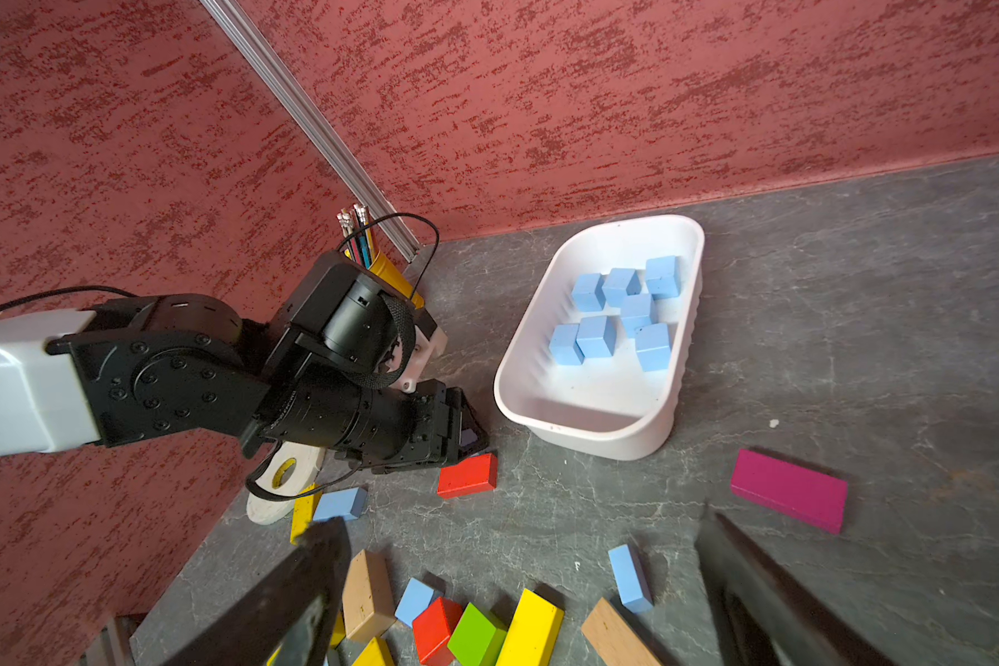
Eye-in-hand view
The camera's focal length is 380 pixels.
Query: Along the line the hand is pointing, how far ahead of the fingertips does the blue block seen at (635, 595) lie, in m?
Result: 0.080
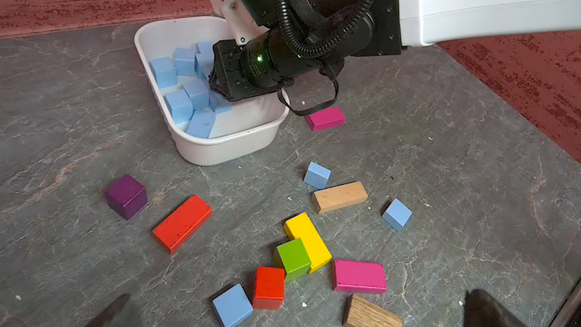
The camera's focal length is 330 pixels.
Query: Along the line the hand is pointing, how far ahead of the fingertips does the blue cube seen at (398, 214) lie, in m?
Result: 0.279
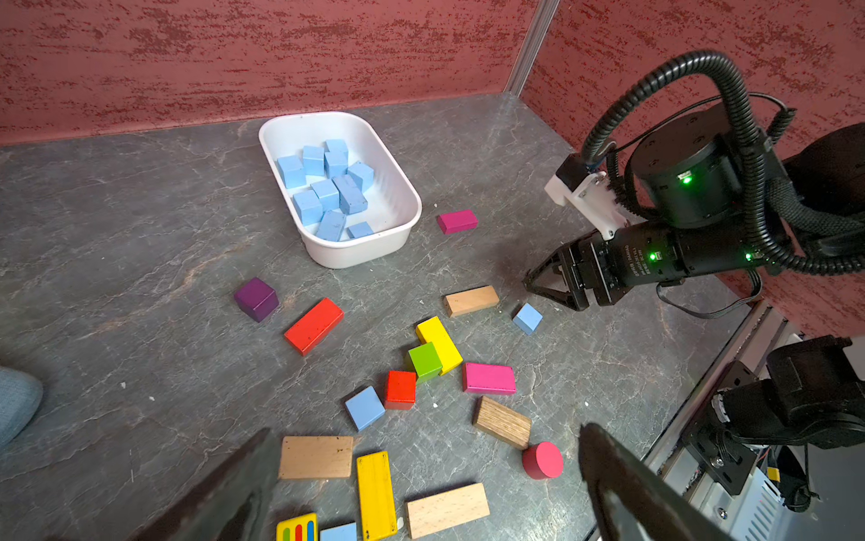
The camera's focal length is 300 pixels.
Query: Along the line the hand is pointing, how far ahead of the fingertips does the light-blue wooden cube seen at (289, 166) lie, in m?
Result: 0.395
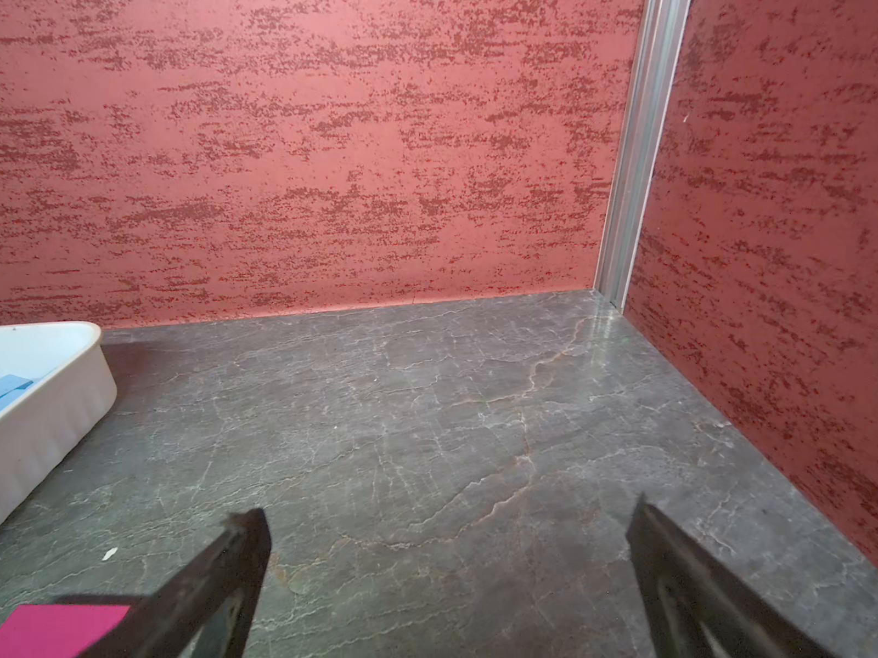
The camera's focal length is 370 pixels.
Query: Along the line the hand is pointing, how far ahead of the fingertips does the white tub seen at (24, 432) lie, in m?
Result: 0.122
